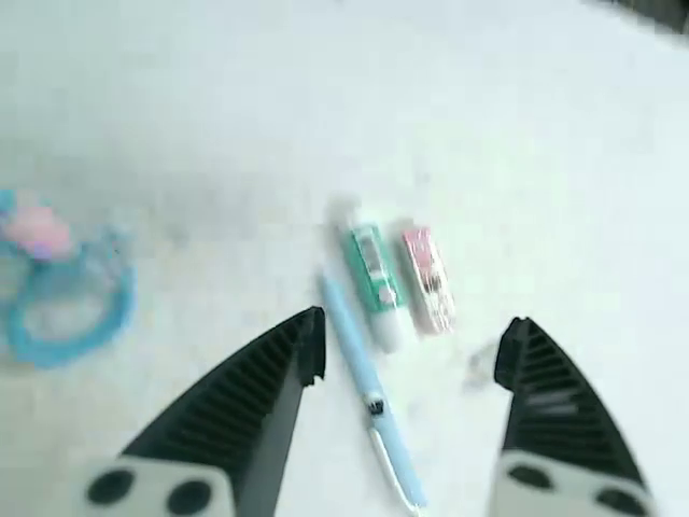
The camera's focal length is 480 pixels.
Distance of the green-and-white tube seen at (376,275) from the lens?
I'd say 10.6 inches.
Give the depth of the light-blue pen seen at (390,435) relative to the camera.
Approximately 10.0 inches.
Identify whichever of the surface at (179,335) and the surface at (224,27) lies farther from the camera.
The surface at (224,27), by depth.
Find which of the surface at (538,395) and the surface at (143,158) lies farther from the camera.
That would be the surface at (143,158).
i need the depth for the surface at (328,299)
I'd say 10.6 inches.
Taking the surface at (160,151) as the reference, how far behind it is the surface at (629,157) in depth?
Something like 2.0 inches.
